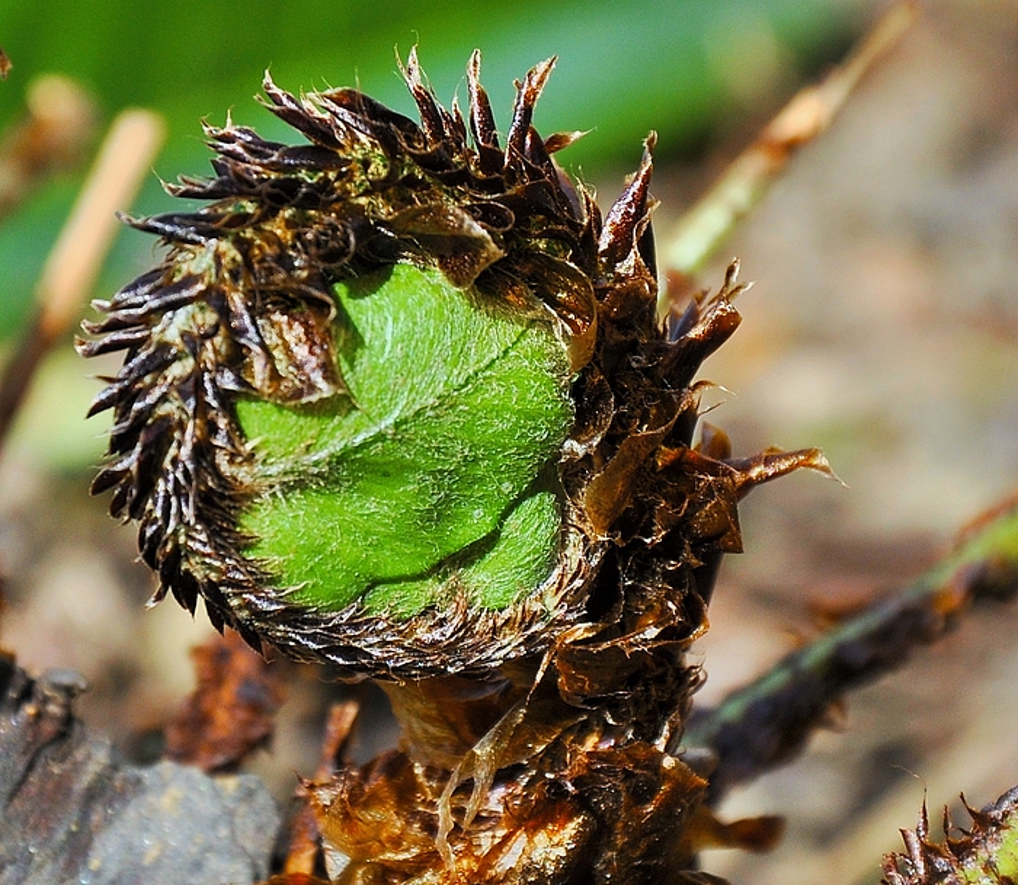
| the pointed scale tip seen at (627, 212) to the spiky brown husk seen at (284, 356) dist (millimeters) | 15 |
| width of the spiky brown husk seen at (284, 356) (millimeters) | 27 |
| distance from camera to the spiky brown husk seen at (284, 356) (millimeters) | 77 |
